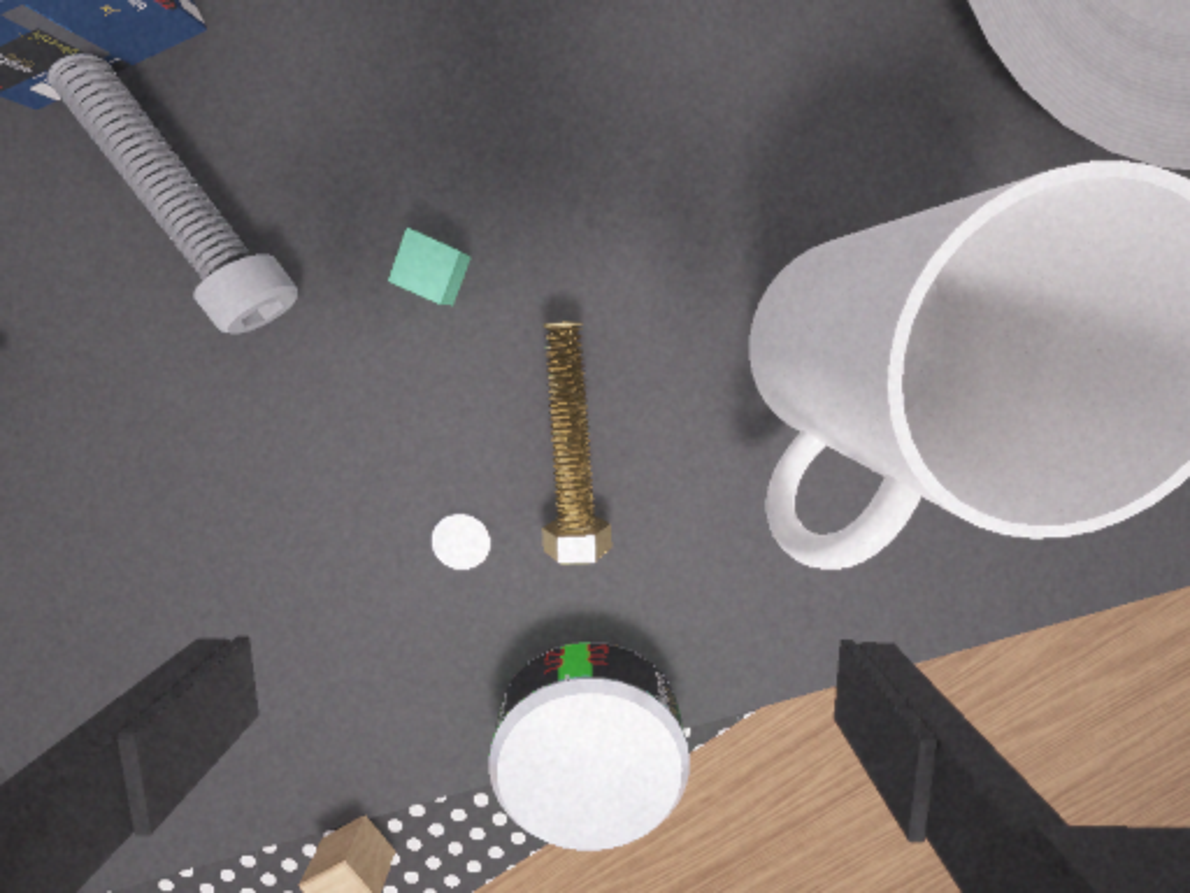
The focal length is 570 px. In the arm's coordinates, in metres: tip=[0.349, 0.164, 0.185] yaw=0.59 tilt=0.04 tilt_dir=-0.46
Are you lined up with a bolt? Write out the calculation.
Bolt: at (572, 456)
Spot straight below the gripper: (568, 483)
Offset right in the picture: about 0.001 m
Offset up in the picture: about 0.011 m
Picture right, in the arm's axes = (cos(yaw), sin(yaw)) = (cos(0.59), sin(0.59)) = (0.831, 0.556)
Picture up, in the arm's axes = (-sin(yaw), cos(yaw)) = (-0.556, 0.831)
Move = offset right * picture right + offset up * picture up = 0.001 * (0.831, 0.556) + 0.011 * (-0.556, 0.831) = (-0.005, 0.010) m
New position = tip + move = (0.349, 0.164) + (-0.005, 0.010) = (0.344, 0.174) m
Distance to move = sqrt((-0.005)^2 + 0.010^2) = 0.011 m
Lined up (within 0.02 m)? 0.011 < 0.02, so yes
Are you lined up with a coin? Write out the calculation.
Coin: at (461, 540)
Spot straight below the gripper: (568, 483)
Offset right in the picture: about -0.048 m
Offset up in the picture: about -0.030 m
Picture right, in the arm's axes = (cos(yaw), sin(yaw)) = (cos(0.59), sin(0.59)) = (0.831, 0.556)
Picture up, in the arm's axes = (-sin(yaw), cos(yaw)) = (-0.556, 0.831)
Move = offset right * picture right + offset up * picture up = -0.048 * (0.831, 0.556) + (-0.030) * (-0.556, 0.831) = (-0.023, -0.052) m
New position = tip + move = (0.349, 0.164) + (-0.023, -0.052) = (0.326, 0.112) m
Distance to move = sqrt((-0.023)^2 + (-0.052)^2) = 0.057 m
Lined up (within 0.02 m)? 0.057 >= 0.02, so no
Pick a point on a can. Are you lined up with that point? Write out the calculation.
Can: at (589, 747)
Spot straight below the gripper: (568, 483)
Offset right in the picture: about 0.008 m
Offset up in the picture: about -0.107 m
Picture right, in the arm's axes = (cos(yaw), sin(yaw)) = (cos(0.59), sin(0.59)) = (0.831, 0.556)
Picture up, in the arm's axes = (-sin(yaw), cos(yaw)) = (-0.556, 0.831)
Move = offset right * picture right + offset up * picture up = 0.008 * (0.831, 0.556) + (-0.107) * (-0.556, 0.831) = (0.066, -0.084) m
New position = tip + move = (0.349, 0.164) + (0.066, -0.084) = (0.415, 0.080) m
Distance to move = sqrt(0.066^2 + (-0.084)^2) = 0.107 m
Lined up (within 0.02 m)? 0.107 >= 0.02, so no
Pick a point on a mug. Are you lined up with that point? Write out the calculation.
Mug: at (993, 359)
Spot straight below the gripper: (568, 483)
Offset right in the picture: about 0.152 m
Offset up in the picture: about 0.050 m
Picture right, in the arm's axes = (cos(yaw), sin(yaw)) = (cos(0.59), sin(0.59)) = (0.831, 0.556)
Picture up, in the arm's axes = (-sin(yaw), cos(yaw)) = (-0.556, 0.831)
Move = offset right * picture right + offset up * picture up = 0.152 * (0.831, 0.556) + 0.050 * (-0.556, 0.831) = (0.099, 0.126) m
New position = tip + move = (0.349, 0.164) + (0.099, 0.126) = (0.448, 0.290) m
Distance to move = sqrt(0.099^2 + 0.126^2) = 0.160 m
Lined up (within 0.02 m)? 0.160 >= 0.02, so no
